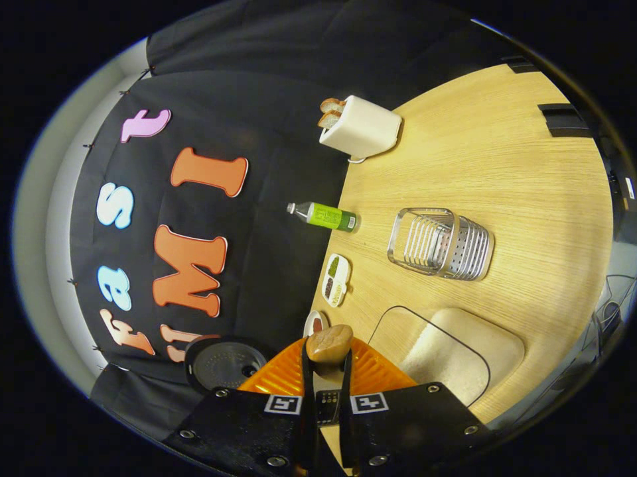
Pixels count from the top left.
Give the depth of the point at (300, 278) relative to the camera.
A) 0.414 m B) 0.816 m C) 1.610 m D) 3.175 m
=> B) 0.816 m
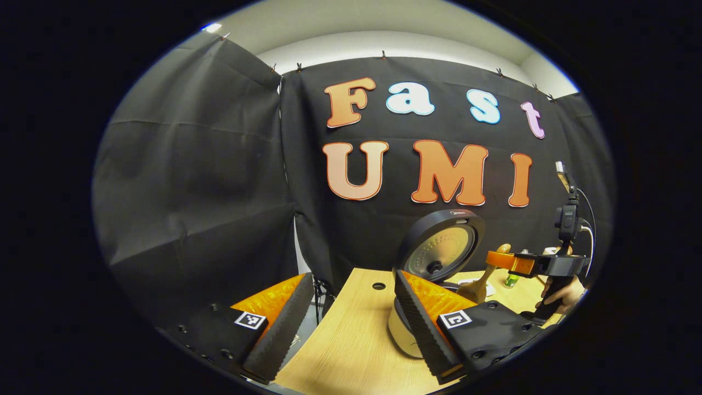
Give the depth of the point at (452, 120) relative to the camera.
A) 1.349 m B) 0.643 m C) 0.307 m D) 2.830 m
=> B) 0.643 m
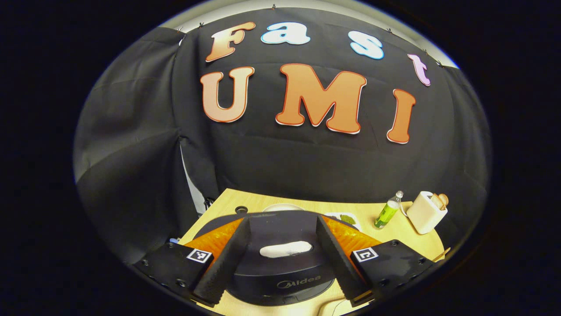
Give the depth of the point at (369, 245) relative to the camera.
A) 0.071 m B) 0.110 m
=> A) 0.071 m
